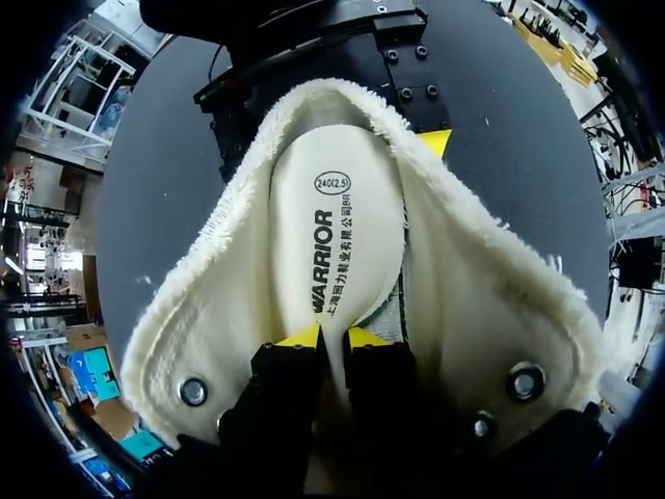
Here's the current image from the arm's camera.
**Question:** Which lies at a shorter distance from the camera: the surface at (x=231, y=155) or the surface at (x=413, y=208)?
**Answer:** surface at (x=413, y=208)

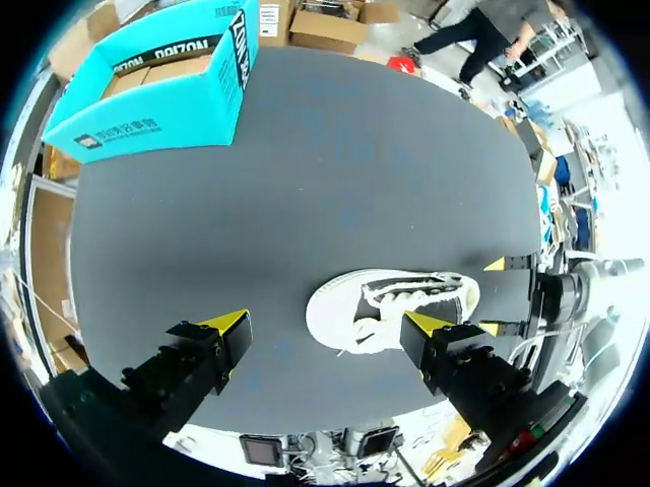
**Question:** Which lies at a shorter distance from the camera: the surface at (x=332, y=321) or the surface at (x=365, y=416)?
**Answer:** surface at (x=332, y=321)

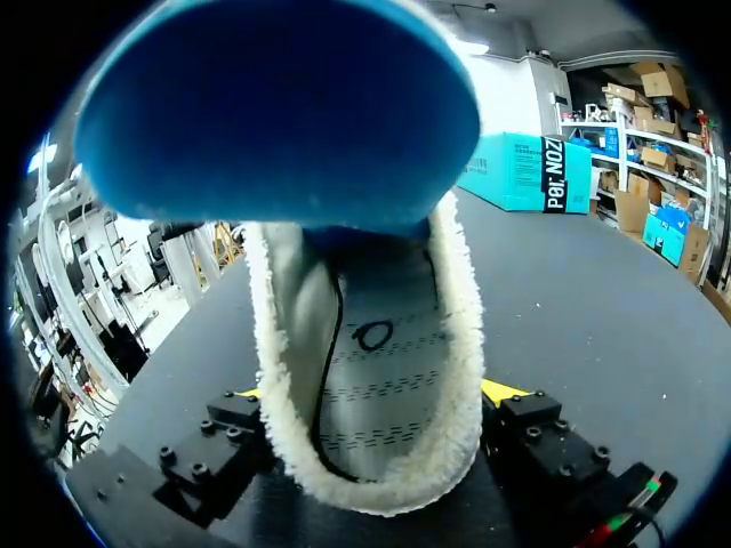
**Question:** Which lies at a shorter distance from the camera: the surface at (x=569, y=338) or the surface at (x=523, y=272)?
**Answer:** surface at (x=569, y=338)

